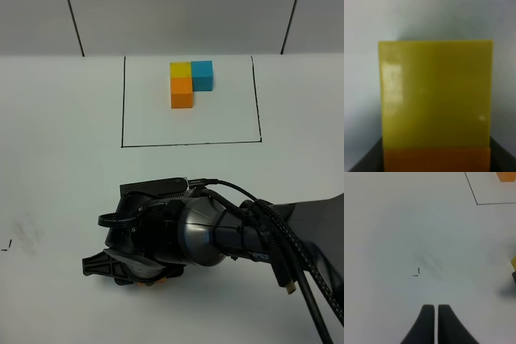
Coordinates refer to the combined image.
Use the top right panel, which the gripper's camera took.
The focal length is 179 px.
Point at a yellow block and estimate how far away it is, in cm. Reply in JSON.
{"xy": [436, 93], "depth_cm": 7.7}
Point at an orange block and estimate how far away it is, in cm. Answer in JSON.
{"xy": [436, 159], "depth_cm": 8.1}
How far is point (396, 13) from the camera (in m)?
0.108
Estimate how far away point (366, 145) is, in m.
0.122
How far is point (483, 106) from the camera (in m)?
0.078
